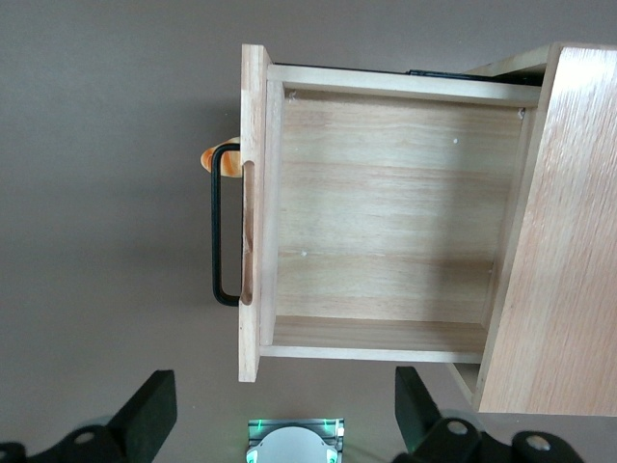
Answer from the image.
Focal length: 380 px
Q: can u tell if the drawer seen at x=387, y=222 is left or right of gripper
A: right
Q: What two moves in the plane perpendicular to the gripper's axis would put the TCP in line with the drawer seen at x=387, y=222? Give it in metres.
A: right by 0.101 metres; up by 0.024 metres
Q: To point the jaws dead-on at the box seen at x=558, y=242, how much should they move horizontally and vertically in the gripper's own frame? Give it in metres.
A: right by 0.226 metres; up by 0.021 metres
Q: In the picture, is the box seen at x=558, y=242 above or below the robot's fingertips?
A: above
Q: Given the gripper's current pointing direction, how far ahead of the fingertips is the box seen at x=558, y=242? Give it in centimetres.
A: 16.1 centimetres
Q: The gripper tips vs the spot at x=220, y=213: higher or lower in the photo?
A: lower
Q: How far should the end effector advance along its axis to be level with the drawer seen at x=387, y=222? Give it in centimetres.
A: 27.5 centimetres
